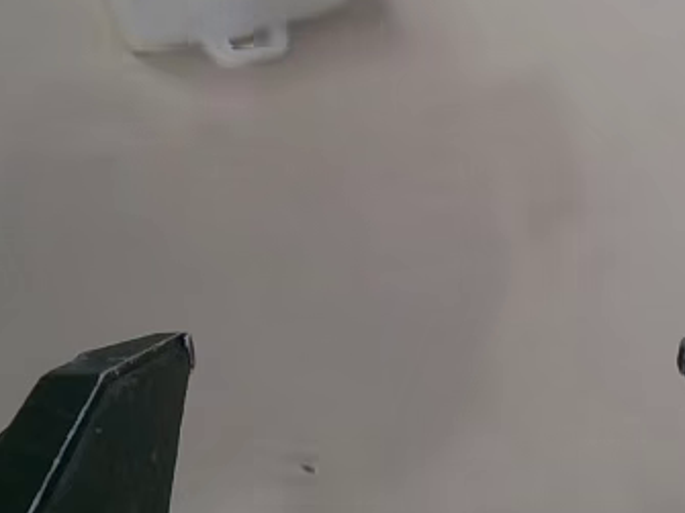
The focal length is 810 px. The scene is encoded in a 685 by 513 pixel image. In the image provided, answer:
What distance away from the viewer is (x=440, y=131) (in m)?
0.215

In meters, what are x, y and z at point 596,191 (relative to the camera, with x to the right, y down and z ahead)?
(0.069, -0.018, 0.217)

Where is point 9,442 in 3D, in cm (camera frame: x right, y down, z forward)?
(-2.8, 1.6, 6.8)

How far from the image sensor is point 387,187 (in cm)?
20.6

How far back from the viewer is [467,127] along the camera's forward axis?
217 mm

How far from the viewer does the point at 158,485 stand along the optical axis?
89mm

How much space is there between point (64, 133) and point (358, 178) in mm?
72

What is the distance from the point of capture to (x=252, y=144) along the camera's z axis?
0.667 ft

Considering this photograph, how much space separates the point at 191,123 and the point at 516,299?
0.092m

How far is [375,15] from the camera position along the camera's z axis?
0.733 ft

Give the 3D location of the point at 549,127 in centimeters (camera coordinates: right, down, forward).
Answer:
(5.7, -3.6, 22.2)

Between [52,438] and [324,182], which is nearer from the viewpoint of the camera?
[52,438]

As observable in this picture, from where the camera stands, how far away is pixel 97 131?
0.196 metres

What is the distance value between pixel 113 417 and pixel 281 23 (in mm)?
154

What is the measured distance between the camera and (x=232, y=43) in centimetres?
21.0

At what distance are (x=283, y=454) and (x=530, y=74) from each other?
129mm

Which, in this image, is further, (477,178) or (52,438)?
(477,178)

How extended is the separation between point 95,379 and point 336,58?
6.14 inches

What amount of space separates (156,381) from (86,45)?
0.456ft

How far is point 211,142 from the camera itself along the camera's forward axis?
0.661 ft
